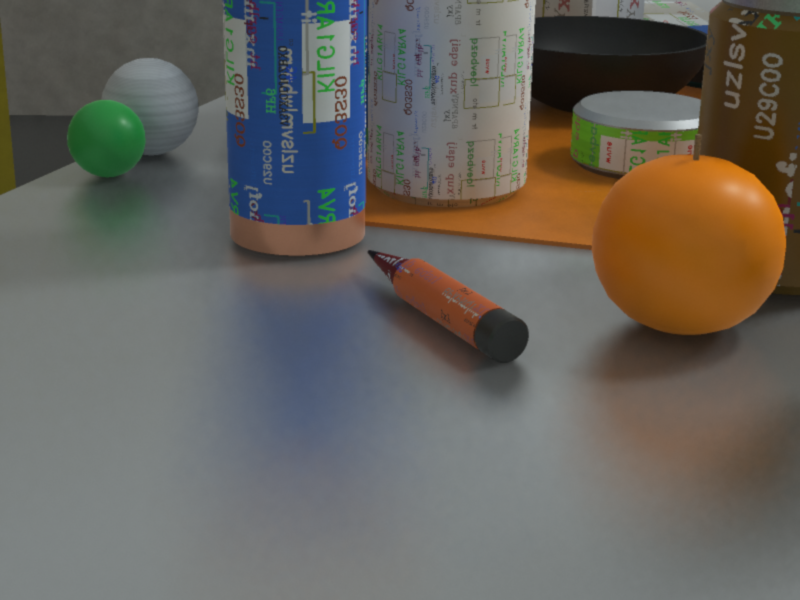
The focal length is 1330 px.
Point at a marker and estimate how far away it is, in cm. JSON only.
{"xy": [455, 306], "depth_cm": 53.2}
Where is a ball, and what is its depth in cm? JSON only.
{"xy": [156, 101], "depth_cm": 76.1}
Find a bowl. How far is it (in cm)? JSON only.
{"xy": [610, 71], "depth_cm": 84.8}
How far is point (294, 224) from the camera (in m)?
0.619
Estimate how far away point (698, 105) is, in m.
0.774
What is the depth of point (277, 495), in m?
0.420
